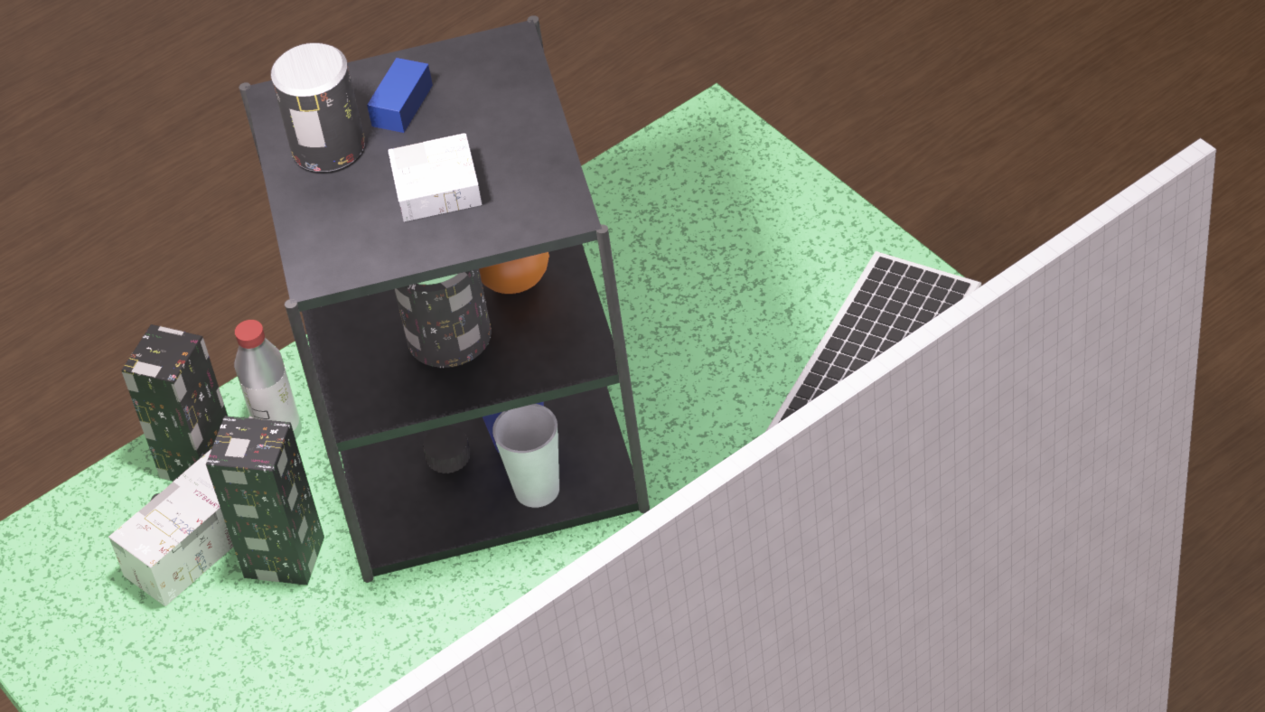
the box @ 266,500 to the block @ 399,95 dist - 1.4 feet
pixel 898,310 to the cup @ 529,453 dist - 1.6 feet
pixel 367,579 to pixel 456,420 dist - 0.8 feet
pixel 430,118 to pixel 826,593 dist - 2.0 feet
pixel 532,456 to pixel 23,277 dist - 6.5 feet
